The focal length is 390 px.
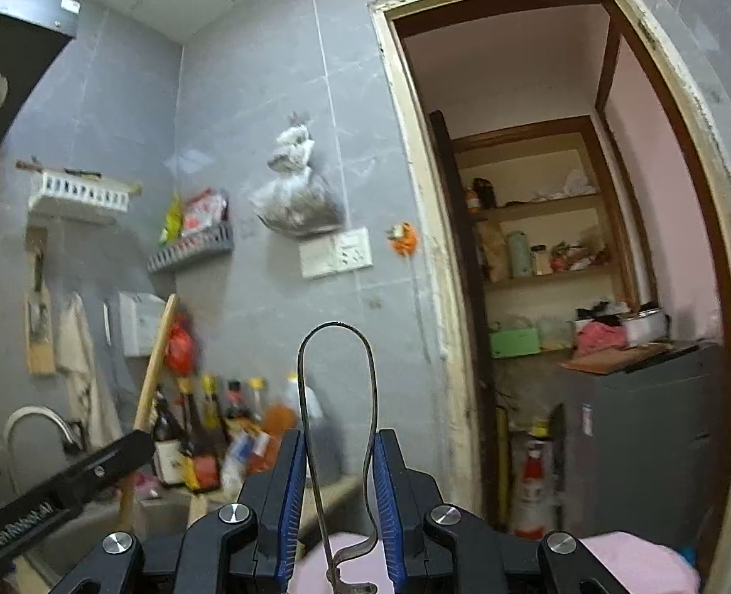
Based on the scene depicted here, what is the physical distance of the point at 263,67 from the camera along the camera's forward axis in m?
1.017

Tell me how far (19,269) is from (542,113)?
2372 millimetres

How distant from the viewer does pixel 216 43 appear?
1.126 metres

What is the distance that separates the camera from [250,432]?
0.803 metres

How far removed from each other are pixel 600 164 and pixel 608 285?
0.649m

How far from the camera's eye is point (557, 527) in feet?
4.596

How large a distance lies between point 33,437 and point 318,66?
1.182 meters

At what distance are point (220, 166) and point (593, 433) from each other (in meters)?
1.366

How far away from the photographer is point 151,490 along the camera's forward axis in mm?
736

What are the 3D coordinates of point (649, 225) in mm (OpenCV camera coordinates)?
(1316, -371, 1415)

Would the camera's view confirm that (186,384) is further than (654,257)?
No

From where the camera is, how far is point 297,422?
0.772 meters

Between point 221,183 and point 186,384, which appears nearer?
point 186,384

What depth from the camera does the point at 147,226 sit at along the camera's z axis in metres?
1.006

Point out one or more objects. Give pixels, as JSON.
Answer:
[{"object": "wire-handled peeler", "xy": [338, 423]}]

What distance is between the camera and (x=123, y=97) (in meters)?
0.943

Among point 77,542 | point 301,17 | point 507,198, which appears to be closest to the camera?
point 77,542

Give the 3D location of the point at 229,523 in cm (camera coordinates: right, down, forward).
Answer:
(-2.7, 4.5, 6.4)
